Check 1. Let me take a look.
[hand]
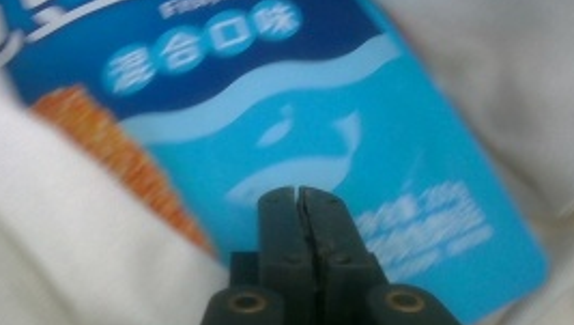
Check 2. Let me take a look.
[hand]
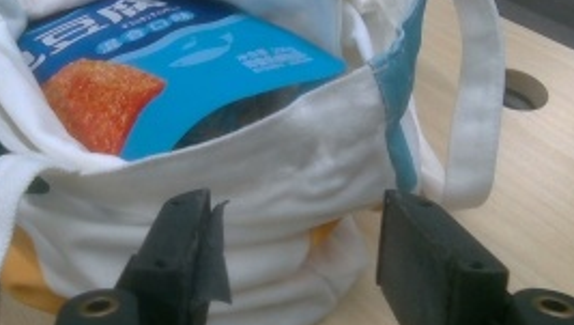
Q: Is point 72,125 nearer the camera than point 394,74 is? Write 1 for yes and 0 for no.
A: 0
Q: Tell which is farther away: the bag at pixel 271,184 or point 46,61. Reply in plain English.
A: Looks like point 46,61.
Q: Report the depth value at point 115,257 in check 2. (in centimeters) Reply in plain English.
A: 16.5 centimetres or so.
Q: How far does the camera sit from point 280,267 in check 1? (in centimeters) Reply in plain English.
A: 7.5 centimetres or so.
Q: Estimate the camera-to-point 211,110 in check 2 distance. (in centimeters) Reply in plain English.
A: 19.1 centimetres.
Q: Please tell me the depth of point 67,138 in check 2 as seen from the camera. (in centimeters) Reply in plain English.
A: Its depth is about 18.1 centimetres.
